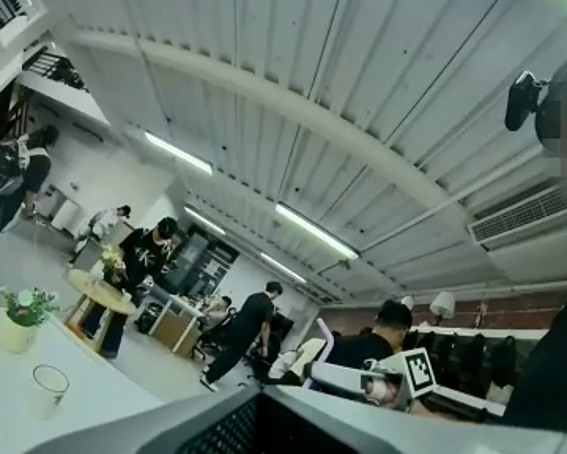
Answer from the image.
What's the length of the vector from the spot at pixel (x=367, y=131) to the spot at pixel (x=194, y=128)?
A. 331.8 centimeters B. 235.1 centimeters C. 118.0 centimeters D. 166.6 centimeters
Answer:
B. 235.1 centimeters
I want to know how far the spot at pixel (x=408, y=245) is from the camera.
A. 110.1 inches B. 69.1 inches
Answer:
A. 110.1 inches
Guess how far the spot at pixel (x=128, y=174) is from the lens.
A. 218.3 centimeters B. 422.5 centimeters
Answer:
B. 422.5 centimeters
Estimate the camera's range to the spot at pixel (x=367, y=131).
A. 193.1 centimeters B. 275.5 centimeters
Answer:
A. 193.1 centimeters
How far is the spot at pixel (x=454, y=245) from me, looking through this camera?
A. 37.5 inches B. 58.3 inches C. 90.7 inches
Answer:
C. 90.7 inches
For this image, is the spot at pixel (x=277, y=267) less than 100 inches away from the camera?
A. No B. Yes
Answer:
A. No
